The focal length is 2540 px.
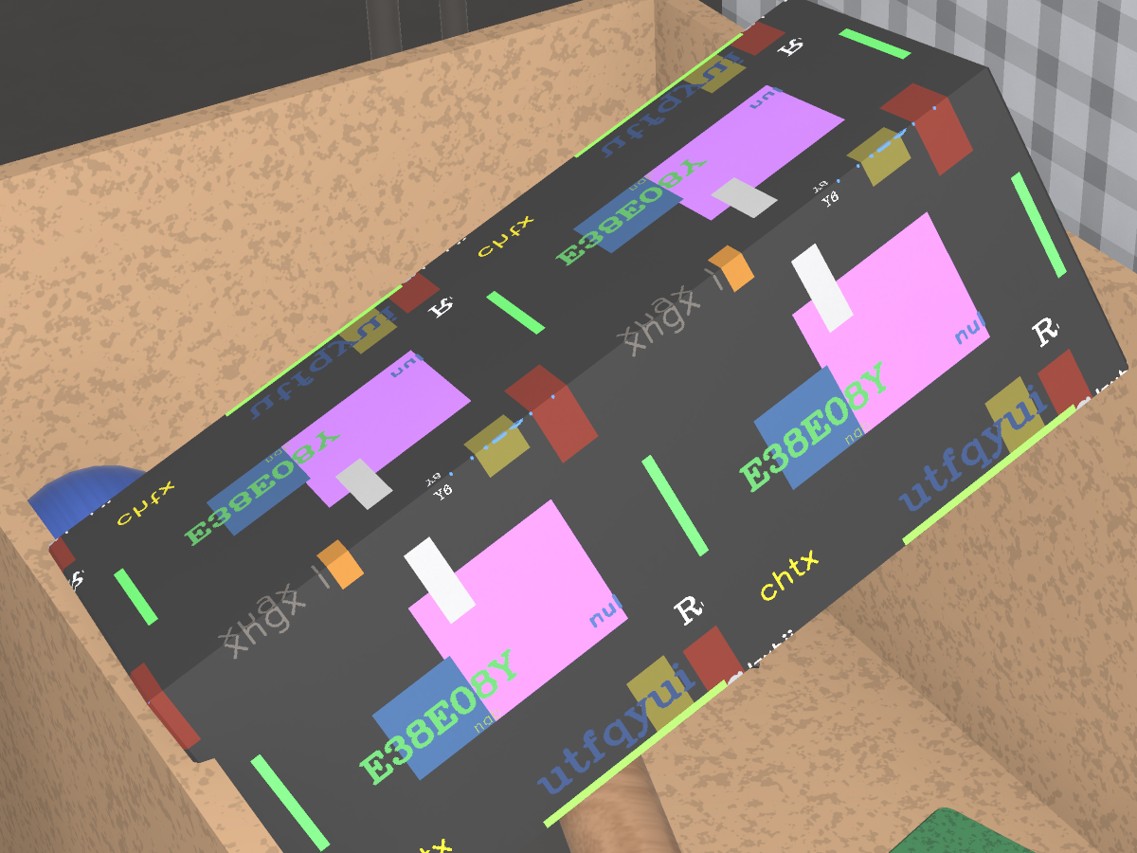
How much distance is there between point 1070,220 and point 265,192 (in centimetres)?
39.1

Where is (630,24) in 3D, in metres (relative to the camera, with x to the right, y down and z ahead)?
(0.018, -0.117, 0.736)

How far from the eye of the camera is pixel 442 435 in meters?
0.476

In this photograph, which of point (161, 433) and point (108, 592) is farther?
point (161, 433)

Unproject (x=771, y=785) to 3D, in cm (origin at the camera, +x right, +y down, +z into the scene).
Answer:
(5.6, 9.9, 69.9)

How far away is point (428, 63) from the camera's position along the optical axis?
0.707 m

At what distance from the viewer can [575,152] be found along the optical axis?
29.45 inches

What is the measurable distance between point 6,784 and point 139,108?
218.2cm

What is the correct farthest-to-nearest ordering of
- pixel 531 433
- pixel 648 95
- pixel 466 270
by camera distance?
1. pixel 648 95
2. pixel 466 270
3. pixel 531 433

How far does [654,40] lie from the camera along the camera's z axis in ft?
2.440

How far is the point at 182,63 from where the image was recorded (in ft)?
9.269

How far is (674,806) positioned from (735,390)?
0.236 metres

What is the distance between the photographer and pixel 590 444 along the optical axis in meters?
0.475

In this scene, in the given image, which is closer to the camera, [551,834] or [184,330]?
[551,834]

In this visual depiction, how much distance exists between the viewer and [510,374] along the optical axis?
1.580 ft

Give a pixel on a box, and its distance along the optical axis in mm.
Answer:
(604, 447), 477 mm

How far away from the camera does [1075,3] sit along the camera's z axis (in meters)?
0.931

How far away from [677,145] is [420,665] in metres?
0.123
